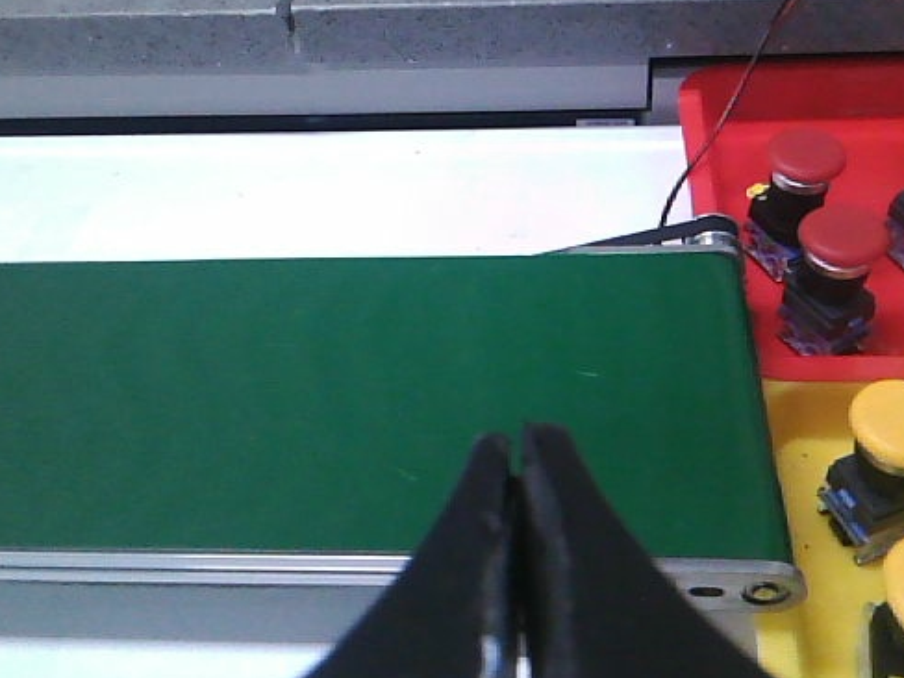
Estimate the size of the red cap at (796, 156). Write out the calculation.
Actual size ≈ 3.6 cm
Edges: (769, 156), (845, 156)
Size in the image = 845 - 769 = 76 px
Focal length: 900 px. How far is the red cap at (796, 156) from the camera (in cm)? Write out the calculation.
Depth = focal length × actual size / size in the image = 900 × 3.6 / 76 = 42.6 cm
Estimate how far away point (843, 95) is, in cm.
56.6
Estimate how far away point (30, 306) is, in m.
0.42
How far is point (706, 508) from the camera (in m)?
0.32
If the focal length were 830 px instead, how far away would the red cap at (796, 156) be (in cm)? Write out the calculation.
Depth = focal length × actual size / size in the image = 830 × 3.6 / 76 = 39.3 cm
